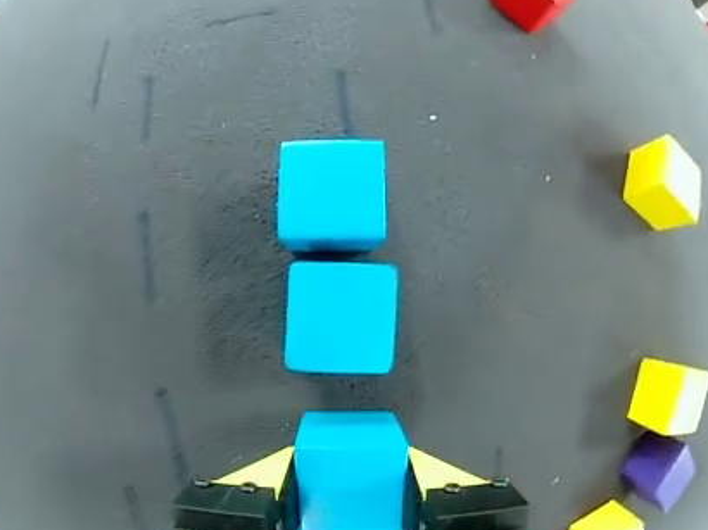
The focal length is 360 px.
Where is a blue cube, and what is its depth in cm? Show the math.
Pixel: (330, 208)
Edges: (278, 195), (384, 195)
Apparent size = 384 − 278 = 106 px
Physical size ≈ 3.0 cm
Distance from the camera = focal length × physical size ÷ apparent size = 360 × 3.0 ÷ 106 = 10.2 cm
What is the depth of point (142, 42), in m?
0.120
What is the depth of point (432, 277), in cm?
13.0
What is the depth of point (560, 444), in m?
0.136
